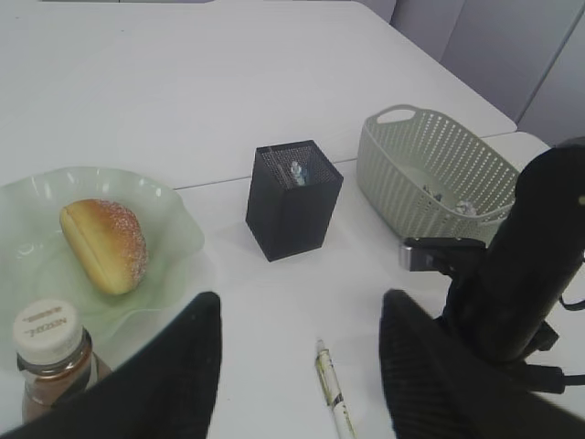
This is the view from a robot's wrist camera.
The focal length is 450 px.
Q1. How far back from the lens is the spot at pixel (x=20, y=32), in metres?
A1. 0.784

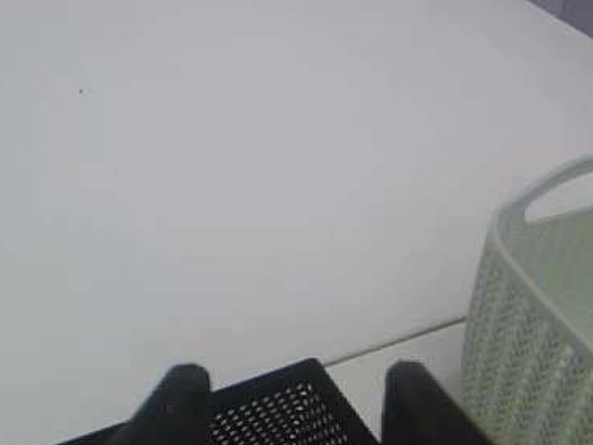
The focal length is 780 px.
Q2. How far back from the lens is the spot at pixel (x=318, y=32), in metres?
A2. 0.628

